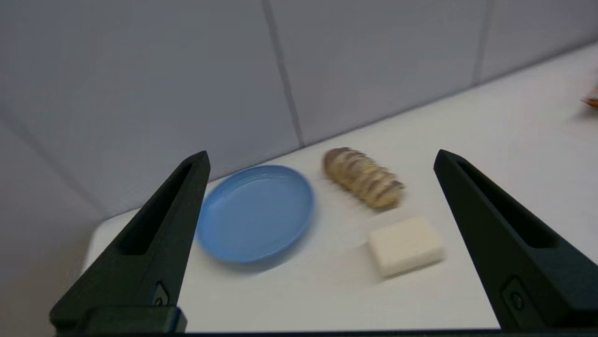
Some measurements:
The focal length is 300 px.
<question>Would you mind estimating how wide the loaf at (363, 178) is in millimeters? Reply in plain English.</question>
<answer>The real-world width of the loaf at (363, 178) is close to 65 mm.</answer>
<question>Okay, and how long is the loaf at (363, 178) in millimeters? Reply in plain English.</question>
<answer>Tip to tip, the loaf at (363, 178) measures about 152 mm.</answer>
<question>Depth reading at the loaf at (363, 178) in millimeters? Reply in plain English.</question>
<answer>In this image, the depth of the loaf at (363, 178) is roughly 470 mm.</answer>
